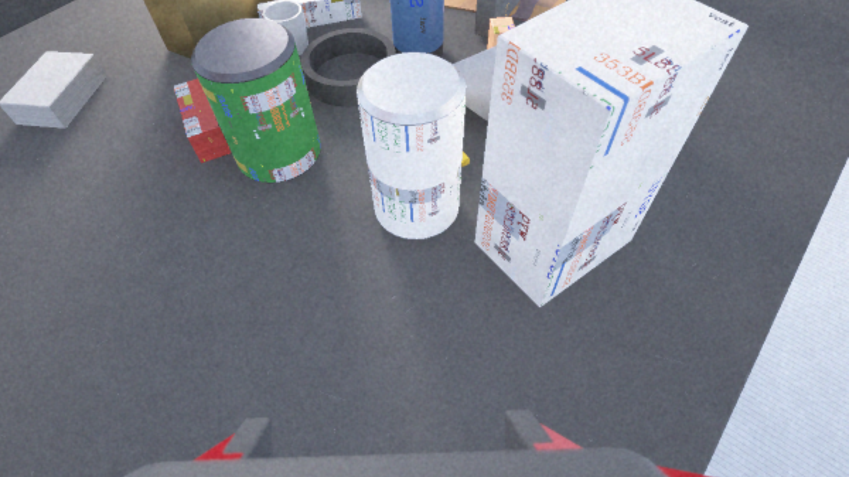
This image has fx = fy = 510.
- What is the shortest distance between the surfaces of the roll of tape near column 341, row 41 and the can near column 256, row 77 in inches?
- ~1.5 inches.
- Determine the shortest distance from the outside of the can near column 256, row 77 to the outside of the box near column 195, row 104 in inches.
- ~0.3 inches.
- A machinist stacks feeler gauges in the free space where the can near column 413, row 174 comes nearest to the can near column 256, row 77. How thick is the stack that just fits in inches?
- ~2.6 inches.
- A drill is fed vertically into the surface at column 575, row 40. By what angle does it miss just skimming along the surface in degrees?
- ~90 deg.
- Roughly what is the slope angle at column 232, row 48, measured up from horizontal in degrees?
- ~0 deg.
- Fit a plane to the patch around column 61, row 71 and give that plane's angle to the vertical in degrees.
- ~90 deg.
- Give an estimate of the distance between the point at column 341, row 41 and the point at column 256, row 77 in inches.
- ~7.9 inches.
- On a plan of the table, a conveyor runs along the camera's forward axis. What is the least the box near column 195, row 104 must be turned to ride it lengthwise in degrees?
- ~24 deg.
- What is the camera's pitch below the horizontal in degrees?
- ~55 deg.
